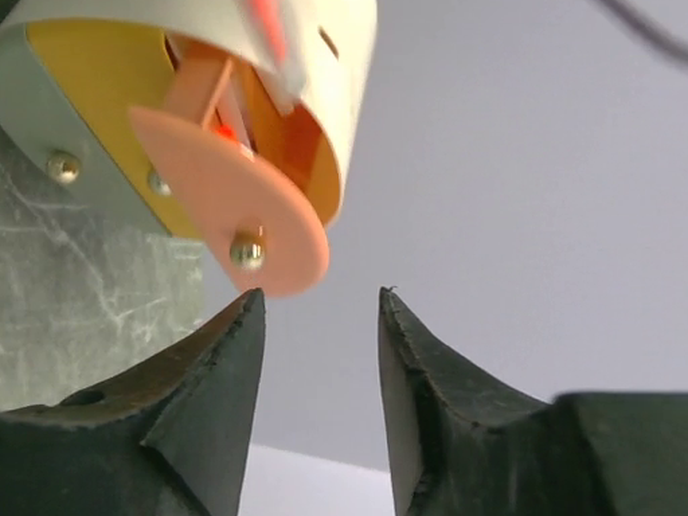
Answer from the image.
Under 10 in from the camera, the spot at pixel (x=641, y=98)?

nope

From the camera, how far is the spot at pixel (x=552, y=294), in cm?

about 66.8 cm

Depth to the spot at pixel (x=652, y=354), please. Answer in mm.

about 665 mm

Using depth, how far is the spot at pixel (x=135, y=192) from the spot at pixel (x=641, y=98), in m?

about 0.539 m

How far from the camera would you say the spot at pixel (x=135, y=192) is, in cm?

about 39.0 cm

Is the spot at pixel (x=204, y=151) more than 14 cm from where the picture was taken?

yep

